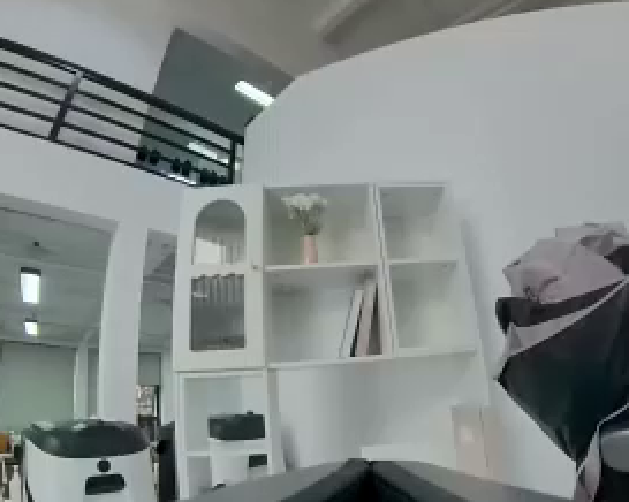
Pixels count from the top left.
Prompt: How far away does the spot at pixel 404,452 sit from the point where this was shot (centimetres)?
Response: 113 cm

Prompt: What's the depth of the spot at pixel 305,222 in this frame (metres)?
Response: 1.26 m

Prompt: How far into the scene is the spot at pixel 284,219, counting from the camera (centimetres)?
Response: 135 cm

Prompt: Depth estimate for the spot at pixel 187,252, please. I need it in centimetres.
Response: 119 cm

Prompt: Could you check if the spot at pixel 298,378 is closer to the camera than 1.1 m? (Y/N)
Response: N

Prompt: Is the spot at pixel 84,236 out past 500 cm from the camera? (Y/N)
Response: N

